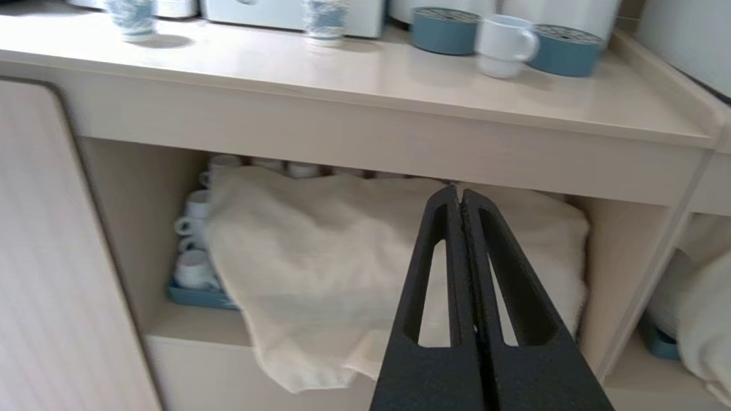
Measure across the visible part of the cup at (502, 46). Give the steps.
Physical span ≈ 8.7 cm
Edges: (476, 41), (536, 53)
Span in the image = √((536 − 476)² + (53 − 41)²) = 61 px
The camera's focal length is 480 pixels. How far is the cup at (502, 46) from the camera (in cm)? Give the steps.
Depth = focal length × physical span ÷ span in the image = 480 × 8.7 ÷ 61 = 68.5 cm
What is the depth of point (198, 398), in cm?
93.5
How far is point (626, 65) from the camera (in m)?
0.83
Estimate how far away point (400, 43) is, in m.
0.79
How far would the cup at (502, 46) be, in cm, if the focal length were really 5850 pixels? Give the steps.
Depth = focal length × physical span ÷ span in the image = 5850 × 8.7 ÷ 61 = 834.3 cm
